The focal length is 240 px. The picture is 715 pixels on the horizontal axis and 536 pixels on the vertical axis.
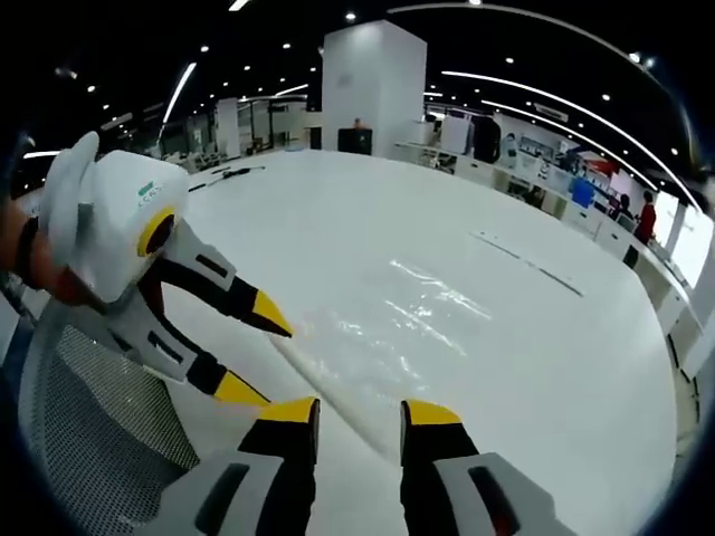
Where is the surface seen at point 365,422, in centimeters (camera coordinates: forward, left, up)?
(17.6, -0.5, -12.2)

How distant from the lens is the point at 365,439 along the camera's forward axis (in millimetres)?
163

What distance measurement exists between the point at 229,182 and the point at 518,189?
471.4 cm

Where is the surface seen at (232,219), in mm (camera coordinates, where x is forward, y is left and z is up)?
(492, 305, 147)

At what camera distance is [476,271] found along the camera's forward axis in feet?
1.176

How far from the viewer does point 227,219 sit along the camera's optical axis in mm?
495

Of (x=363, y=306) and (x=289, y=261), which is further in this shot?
(x=289, y=261)

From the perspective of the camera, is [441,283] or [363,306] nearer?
[363,306]

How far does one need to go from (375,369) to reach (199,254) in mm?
186

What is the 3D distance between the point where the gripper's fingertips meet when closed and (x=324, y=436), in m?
0.092

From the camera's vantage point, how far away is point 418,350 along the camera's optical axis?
0.239 m

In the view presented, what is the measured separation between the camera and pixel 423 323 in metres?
0.269

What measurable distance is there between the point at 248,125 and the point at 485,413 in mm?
6965

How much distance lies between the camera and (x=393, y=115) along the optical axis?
220.9 cm

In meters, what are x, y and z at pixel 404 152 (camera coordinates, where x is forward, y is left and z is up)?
(2.489, -0.545, 1.545)

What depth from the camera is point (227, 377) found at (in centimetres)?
12.4

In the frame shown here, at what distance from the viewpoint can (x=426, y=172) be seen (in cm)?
96.2

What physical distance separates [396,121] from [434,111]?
12.251 feet

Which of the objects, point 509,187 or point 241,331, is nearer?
point 241,331

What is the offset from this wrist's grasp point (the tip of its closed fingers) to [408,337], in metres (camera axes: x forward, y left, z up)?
(0.124, -0.043, -0.008)

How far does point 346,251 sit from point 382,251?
0.196ft

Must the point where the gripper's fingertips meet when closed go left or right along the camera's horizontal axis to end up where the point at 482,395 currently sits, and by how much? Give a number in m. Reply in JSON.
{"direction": "right", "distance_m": 0.111}

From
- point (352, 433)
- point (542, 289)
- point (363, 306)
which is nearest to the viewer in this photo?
point (352, 433)

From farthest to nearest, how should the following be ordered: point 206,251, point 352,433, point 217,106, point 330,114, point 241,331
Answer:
point 217,106 → point 330,114 → point 241,331 → point 352,433 → point 206,251

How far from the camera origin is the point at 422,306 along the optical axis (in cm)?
29.2

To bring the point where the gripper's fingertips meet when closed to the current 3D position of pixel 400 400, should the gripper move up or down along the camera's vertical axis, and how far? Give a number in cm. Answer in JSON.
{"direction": "down", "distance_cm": 5.5}

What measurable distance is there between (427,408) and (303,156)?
1.399 m
